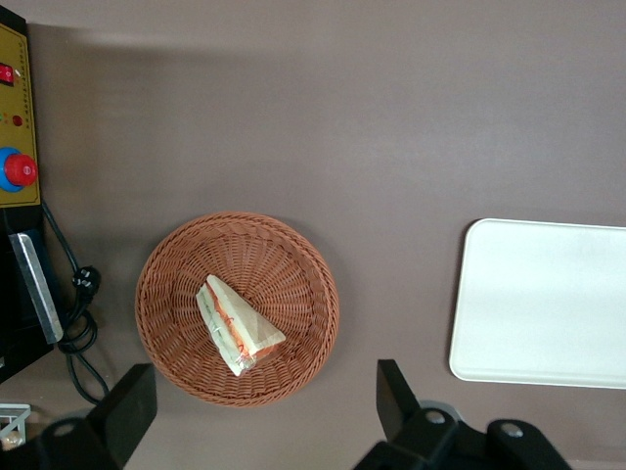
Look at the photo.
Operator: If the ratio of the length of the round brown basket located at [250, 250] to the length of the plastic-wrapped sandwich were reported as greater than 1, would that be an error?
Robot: No.
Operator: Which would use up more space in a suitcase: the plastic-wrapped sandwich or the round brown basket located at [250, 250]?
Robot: The round brown basket.
